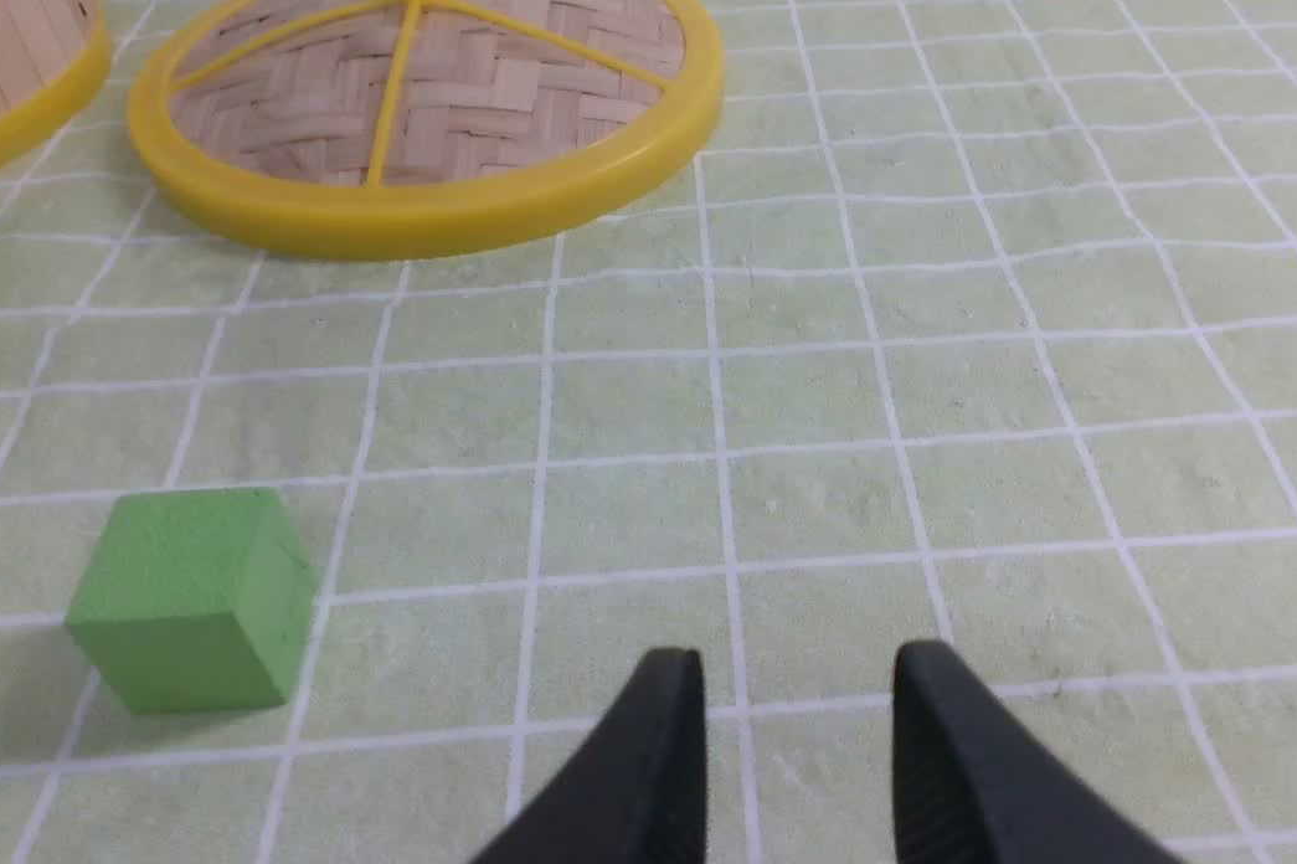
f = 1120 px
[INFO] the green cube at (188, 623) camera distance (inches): 8.9
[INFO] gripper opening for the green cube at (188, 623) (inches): 2.0
